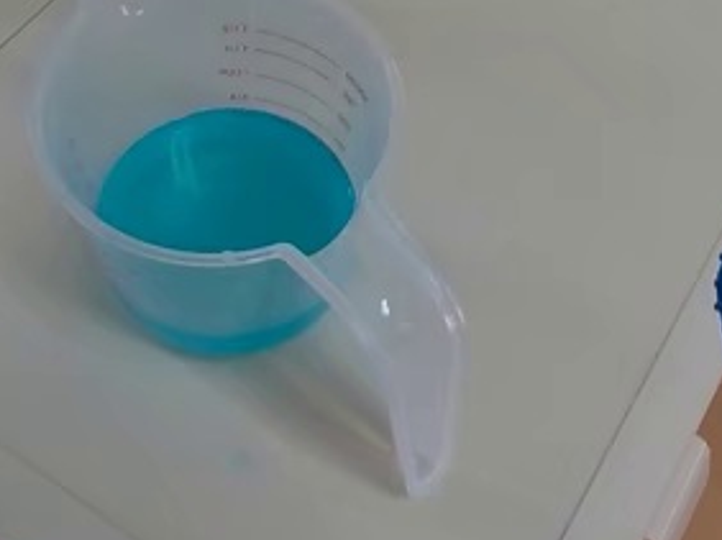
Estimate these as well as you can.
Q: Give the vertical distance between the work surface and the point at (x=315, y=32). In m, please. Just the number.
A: 0.080
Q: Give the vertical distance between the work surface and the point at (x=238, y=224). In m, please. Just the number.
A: 0.020
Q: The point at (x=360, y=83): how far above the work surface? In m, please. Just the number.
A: 0.079
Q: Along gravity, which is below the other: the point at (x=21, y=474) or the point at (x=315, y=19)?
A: point at (x=21, y=474)
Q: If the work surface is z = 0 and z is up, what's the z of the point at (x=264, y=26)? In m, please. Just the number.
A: 0.074
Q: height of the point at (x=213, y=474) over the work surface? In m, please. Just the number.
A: 0.000
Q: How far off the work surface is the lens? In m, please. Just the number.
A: 0.307
